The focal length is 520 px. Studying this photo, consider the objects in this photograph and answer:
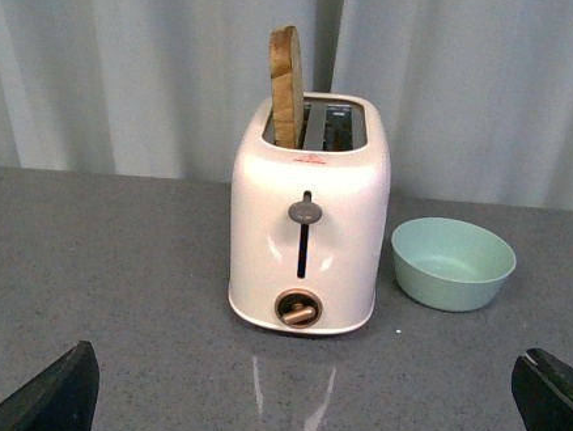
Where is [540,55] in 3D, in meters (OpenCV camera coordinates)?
(0.300, -0.187, 0.647)

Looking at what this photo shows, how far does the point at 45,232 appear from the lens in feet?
1.994

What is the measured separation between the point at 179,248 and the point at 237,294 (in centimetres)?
16.2

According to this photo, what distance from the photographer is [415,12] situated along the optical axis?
0.634m

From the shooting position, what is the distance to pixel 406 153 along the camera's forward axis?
722 millimetres

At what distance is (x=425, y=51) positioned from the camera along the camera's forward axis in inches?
25.82

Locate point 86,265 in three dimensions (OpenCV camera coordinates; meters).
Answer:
(-0.215, 0.053, 0.548)

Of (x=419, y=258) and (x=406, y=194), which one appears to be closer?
(x=419, y=258)

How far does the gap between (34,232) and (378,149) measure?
0.423m

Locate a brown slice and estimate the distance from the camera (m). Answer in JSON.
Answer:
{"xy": [288, 81], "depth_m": 0.428}

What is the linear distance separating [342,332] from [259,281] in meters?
0.085

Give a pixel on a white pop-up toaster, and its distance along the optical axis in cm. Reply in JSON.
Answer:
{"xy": [308, 233], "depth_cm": 39.1}

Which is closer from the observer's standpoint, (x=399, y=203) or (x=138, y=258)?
(x=138, y=258)

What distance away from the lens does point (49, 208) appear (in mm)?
661

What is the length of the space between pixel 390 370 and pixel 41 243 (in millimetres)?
412

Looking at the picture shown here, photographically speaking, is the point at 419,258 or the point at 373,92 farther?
the point at 373,92

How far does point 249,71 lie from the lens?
2.169ft

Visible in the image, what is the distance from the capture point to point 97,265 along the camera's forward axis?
54.9 centimetres

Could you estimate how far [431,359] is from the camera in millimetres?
446
